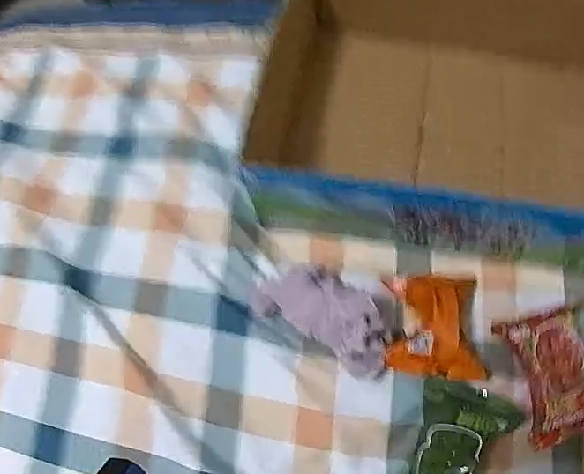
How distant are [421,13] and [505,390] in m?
0.367

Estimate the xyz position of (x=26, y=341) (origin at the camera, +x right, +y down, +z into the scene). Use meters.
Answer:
(-0.229, 0.081, 0.416)

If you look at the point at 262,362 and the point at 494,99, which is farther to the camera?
the point at 494,99

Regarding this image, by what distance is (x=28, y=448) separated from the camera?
1.228ft

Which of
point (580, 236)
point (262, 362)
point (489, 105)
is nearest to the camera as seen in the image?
point (580, 236)

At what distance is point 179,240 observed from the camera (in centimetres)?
45.2

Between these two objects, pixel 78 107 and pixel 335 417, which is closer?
pixel 335 417

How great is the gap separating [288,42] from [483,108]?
0.196m

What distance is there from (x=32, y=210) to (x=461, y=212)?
0.383 m

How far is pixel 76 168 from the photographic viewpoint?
1.641 feet

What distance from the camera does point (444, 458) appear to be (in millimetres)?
342

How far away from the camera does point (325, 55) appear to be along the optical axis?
530 mm

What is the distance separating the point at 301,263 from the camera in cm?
40.8

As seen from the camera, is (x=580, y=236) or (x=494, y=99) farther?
(x=494, y=99)

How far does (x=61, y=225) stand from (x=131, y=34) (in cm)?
24.3

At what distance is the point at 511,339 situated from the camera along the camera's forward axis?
392 millimetres

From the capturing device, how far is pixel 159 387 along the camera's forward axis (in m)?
0.399

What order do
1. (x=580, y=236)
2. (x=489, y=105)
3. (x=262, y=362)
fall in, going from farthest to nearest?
(x=489, y=105) → (x=262, y=362) → (x=580, y=236)

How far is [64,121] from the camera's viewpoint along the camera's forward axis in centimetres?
52.9

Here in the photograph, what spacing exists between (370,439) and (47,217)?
1.141 ft

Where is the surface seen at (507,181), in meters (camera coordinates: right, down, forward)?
(0.190, -0.052, 0.454)

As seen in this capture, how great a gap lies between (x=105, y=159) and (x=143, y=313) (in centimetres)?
16.6

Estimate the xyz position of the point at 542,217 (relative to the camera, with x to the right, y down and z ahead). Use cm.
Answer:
(17.2, -1.7, 34.6)
